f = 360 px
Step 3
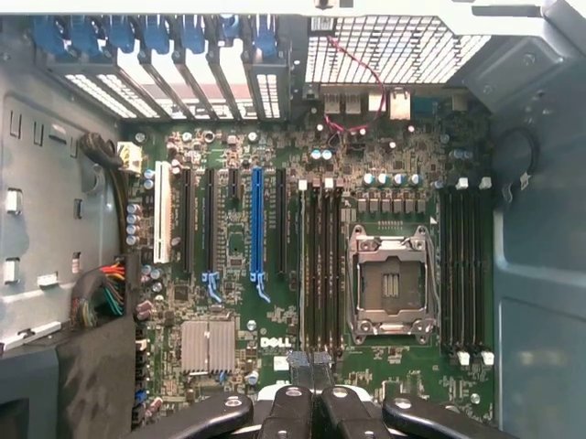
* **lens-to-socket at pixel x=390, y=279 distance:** 31.4 centimetres
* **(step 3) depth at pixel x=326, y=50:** 23.3 centimetres
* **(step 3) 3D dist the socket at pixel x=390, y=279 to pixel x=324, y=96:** 16.7 centimetres
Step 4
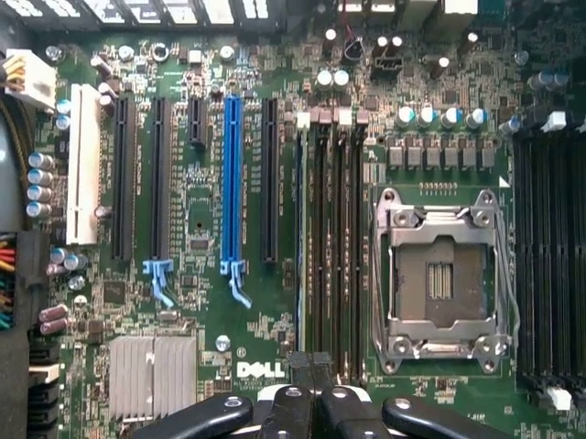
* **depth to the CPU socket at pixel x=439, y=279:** 20.1 centimetres
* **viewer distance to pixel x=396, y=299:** 20.0 centimetres
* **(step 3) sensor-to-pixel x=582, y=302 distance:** 22.1 centimetres
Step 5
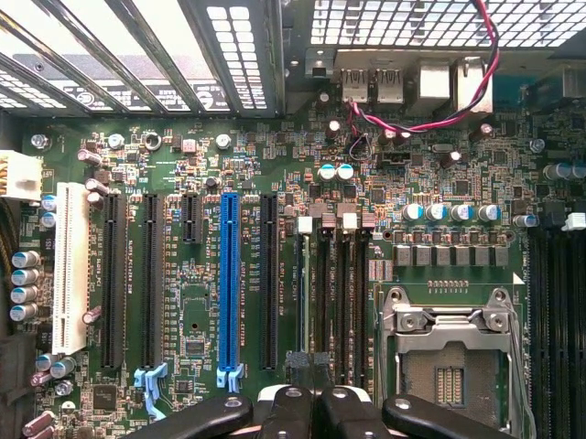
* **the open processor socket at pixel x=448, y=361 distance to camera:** 18.9 centimetres
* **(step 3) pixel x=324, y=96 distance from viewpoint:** 30.4 centimetres
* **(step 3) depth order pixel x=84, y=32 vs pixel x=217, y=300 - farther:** pixel x=217, y=300
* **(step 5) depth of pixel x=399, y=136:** 18.6 centimetres
